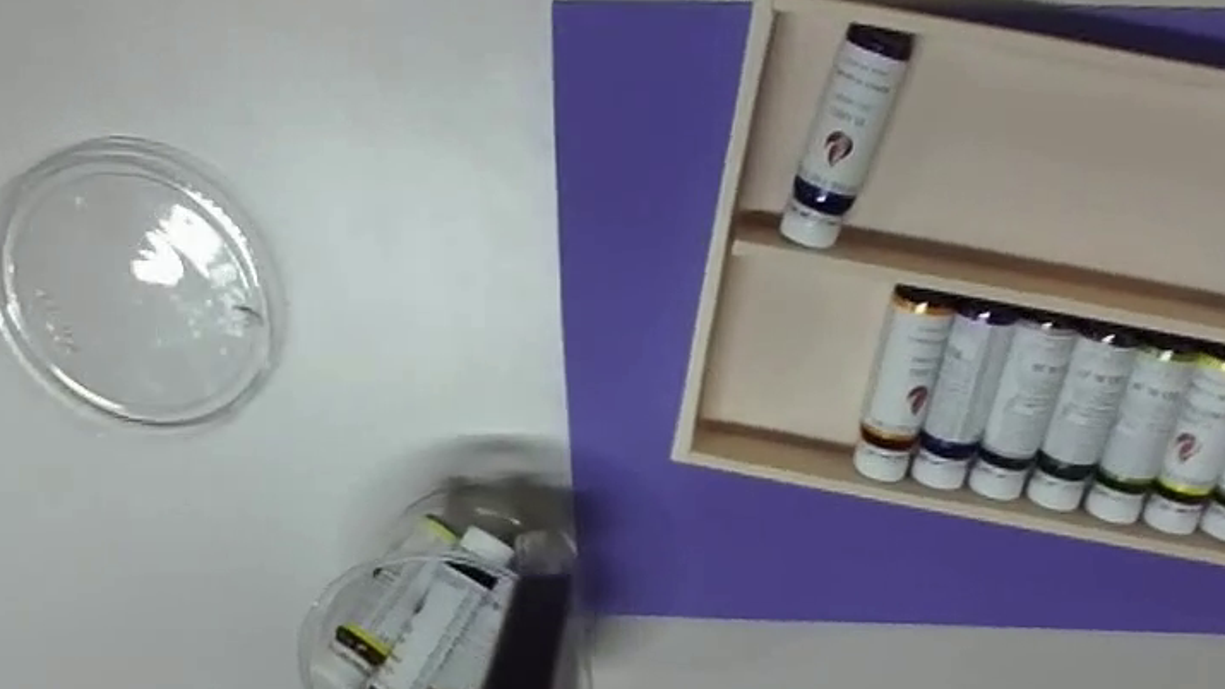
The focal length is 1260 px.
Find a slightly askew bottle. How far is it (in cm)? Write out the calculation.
Location: (878, 52)
Edges: (804, 246), (882, 30)
Size in the image = sqrt((882 - 804)^2 + (246 - 30)^2) = 230 px
Actual size ≈ 7.9 cm
Distance from the camera = focal length * actual size / size in the image = 1260 * 7.9 / 230 = 43.3 cm
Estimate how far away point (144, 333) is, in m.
0.519
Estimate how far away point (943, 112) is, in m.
0.462
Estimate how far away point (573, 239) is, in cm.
49.1
